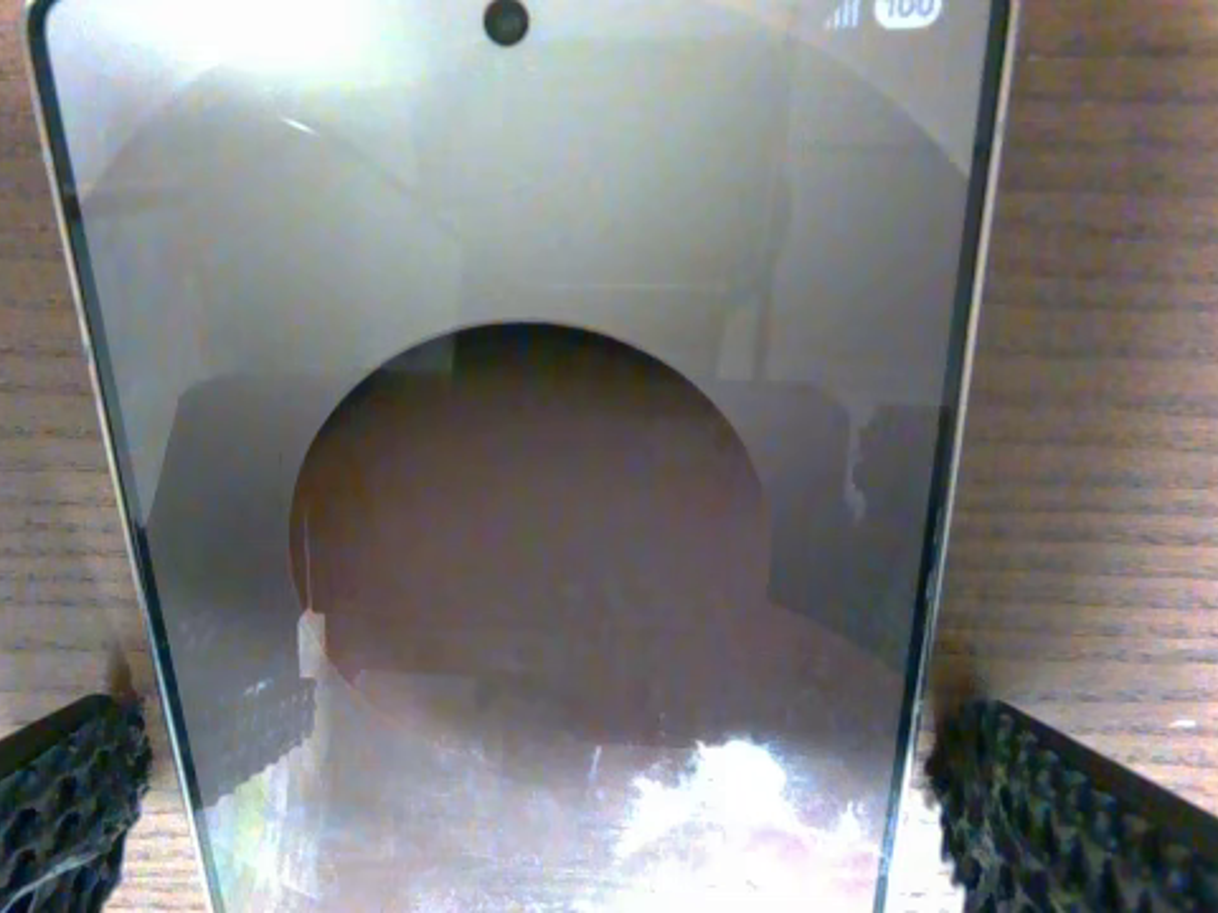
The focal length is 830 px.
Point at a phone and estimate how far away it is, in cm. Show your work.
Location: (529, 254)
Opposite edges: (110, 455), (955, 455)
Size in the image = 955 - 110 = 845 px
Real size ≈ 7.8 cm
Distance from the camera = focal length × real size / size in the image = 830 × 7.8 / 845 = 7.7 cm
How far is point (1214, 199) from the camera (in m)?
0.077
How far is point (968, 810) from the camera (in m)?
0.081
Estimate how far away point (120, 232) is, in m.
0.070
